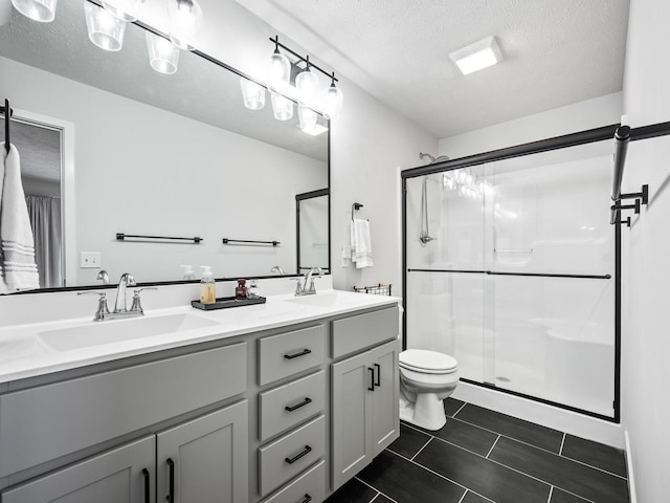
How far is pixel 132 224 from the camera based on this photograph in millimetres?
1299

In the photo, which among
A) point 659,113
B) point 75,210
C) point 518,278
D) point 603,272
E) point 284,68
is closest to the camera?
point 659,113

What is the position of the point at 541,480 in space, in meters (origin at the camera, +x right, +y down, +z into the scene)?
(1.05, 1.16, 1.57)

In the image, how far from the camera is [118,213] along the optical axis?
49.8 inches

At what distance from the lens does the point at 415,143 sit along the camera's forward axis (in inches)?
121

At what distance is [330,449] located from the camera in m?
1.38

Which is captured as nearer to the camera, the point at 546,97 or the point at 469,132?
the point at 546,97

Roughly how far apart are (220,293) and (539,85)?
277 centimetres

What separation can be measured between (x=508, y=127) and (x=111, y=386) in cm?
352

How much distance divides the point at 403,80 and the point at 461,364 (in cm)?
230

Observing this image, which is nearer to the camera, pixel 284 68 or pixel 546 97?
pixel 284 68

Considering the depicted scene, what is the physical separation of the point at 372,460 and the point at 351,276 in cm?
114

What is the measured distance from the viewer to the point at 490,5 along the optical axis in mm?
1667

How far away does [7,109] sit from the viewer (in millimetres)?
1030

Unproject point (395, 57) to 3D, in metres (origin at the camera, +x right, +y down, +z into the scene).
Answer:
(0.41, -1.32, 2.11)

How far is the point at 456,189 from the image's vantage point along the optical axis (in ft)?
8.86

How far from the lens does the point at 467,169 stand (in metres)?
2.56

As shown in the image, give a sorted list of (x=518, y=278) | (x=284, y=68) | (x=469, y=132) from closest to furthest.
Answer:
1. (x=284, y=68)
2. (x=518, y=278)
3. (x=469, y=132)

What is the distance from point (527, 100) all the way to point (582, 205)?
3.32ft

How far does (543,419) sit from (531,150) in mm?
1824

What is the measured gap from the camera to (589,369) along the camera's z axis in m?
2.08

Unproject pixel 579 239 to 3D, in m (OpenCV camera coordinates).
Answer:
(1.78, -0.09, 2.26)

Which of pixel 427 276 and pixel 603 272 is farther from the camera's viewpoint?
pixel 427 276
